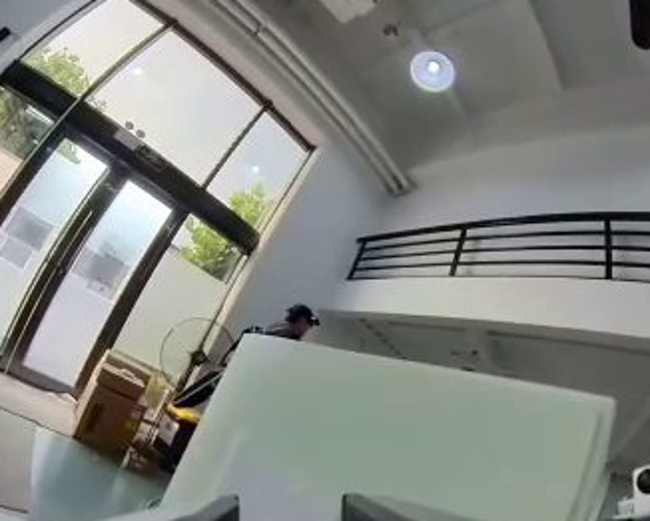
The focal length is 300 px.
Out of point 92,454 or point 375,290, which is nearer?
point 92,454

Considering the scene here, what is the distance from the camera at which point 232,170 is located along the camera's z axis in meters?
3.719

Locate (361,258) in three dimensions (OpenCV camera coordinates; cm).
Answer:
(53.4, -3.8, 444.1)

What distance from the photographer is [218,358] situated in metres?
2.897

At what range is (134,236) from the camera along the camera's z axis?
112.94 inches

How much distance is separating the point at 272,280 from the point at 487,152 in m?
3.433

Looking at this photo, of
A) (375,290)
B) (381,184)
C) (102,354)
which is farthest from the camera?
(381,184)

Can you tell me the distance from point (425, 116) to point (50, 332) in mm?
5728

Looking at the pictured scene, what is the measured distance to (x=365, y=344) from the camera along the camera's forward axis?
457.2 cm

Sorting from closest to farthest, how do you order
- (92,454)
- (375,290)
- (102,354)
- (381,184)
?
1. (92,454)
2. (102,354)
3. (375,290)
4. (381,184)

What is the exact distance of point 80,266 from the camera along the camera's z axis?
245.3cm

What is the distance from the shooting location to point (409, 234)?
4064 mm

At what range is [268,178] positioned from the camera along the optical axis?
4073mm

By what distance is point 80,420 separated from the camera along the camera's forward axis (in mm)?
1598

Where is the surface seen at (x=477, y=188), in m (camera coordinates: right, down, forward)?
(1.968, -1.000, 3.877)

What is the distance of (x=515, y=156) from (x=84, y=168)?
4.956 meters

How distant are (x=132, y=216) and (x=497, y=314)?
3.665 metres

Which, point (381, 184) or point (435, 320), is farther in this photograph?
point (381, 184)

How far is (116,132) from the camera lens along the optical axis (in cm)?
277.2

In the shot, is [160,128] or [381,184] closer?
[160,128]

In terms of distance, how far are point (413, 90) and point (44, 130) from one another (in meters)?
4.717

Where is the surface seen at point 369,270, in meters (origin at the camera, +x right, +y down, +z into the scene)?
(0.614, 0.125, 4.169)

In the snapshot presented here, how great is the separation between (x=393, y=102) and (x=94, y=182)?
4.333 meters
